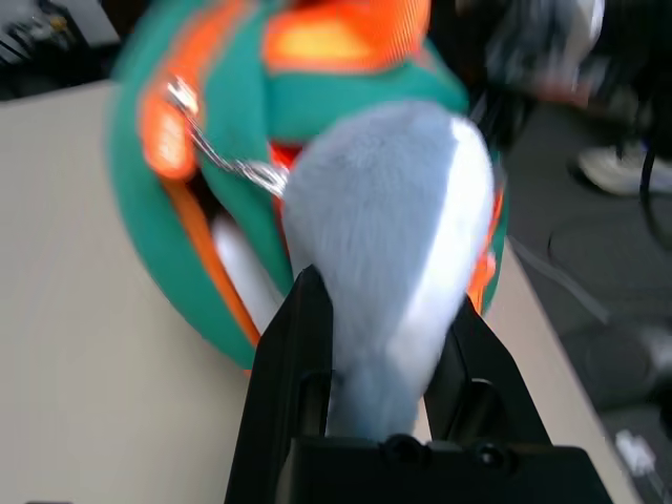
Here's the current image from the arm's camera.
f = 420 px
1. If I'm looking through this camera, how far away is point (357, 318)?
roughly 0.099 m
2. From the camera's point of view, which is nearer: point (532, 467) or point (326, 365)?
point (532, 467)
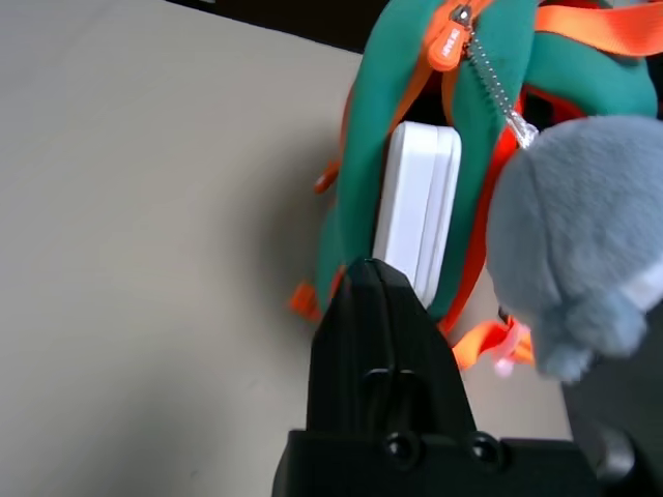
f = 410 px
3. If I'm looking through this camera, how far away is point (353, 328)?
roughly 0.091 m
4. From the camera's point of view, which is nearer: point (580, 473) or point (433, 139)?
point (580, 473)
